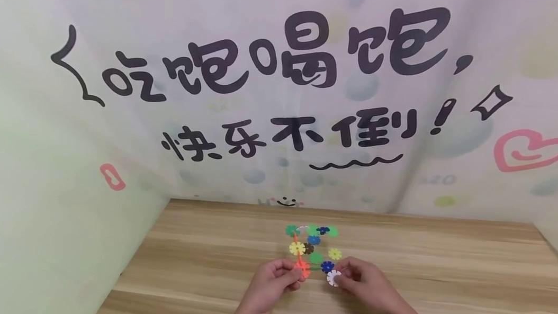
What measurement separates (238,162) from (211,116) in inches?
6.15

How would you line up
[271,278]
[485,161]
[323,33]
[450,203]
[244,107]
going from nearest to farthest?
[323,33] → [271,278] → [244,107] → [485,161] → [450,203]

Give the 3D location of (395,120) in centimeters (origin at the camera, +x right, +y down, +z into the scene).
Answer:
(22.3, -7.6, 49.6)

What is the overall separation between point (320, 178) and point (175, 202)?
0.488 meters

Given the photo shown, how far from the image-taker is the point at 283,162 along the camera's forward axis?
0.614 metres

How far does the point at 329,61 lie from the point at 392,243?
0.510m

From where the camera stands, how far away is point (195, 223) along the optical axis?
2.351 feet

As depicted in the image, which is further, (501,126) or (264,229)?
(264,229)

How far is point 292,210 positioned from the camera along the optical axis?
0.748 meters

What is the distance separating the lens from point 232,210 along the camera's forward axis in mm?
765

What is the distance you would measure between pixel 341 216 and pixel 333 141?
0.927 feet

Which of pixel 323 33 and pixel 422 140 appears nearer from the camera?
pixel 323 33

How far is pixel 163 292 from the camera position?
0.565 m

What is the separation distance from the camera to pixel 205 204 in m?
0.787

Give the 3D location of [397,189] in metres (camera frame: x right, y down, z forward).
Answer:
(0.298, 0.091, 0.651)

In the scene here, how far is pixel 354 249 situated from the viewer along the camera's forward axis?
0.634 m

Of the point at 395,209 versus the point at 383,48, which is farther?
the point at 395,209

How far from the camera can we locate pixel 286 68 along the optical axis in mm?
449

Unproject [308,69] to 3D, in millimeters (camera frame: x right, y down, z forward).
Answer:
(52, -169, 446)

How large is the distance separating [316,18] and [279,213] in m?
0.549

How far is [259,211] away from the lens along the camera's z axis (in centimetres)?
75.1

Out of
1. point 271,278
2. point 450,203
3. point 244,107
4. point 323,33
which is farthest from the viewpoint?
point 450,203

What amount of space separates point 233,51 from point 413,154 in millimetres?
436
